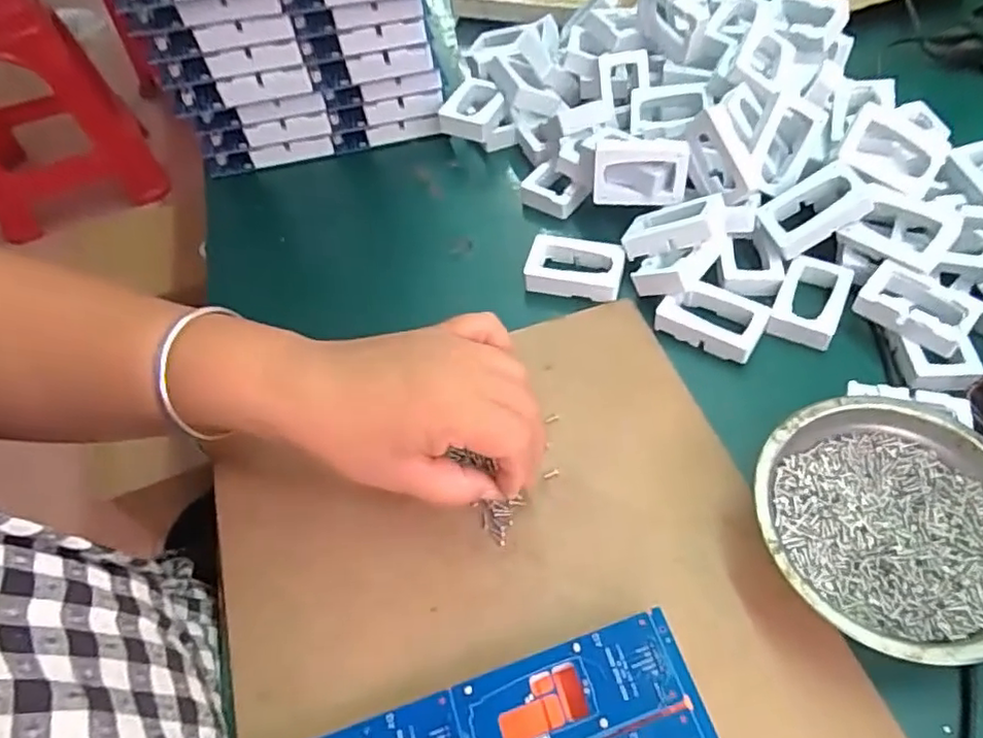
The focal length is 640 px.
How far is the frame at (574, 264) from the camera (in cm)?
42.4
